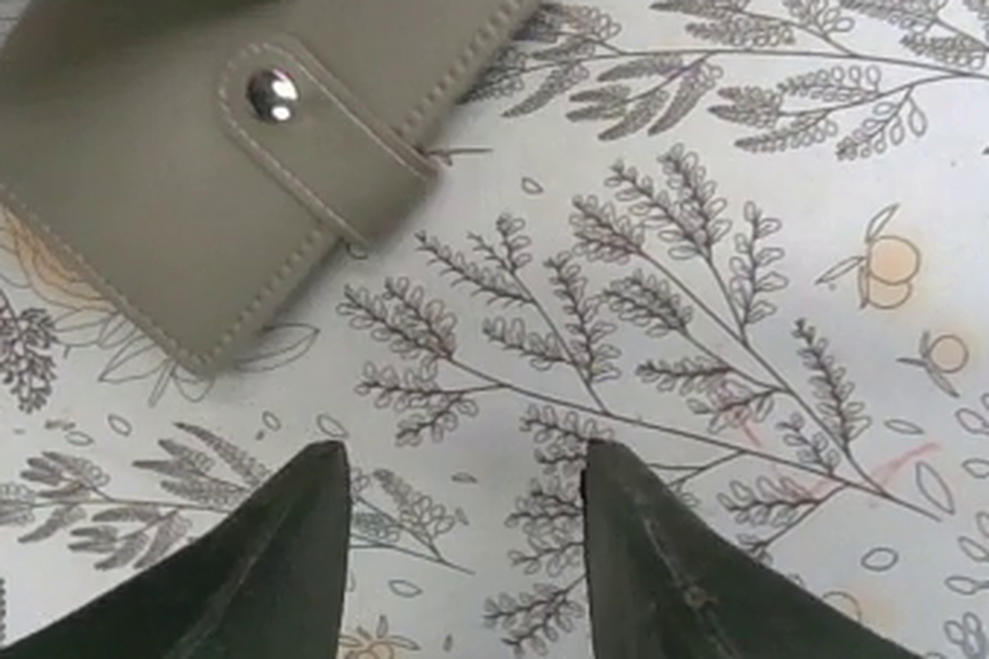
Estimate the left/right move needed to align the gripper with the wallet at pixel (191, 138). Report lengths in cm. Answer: left: 5.3 cm
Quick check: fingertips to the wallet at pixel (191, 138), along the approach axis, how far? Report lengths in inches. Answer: 3.4 in
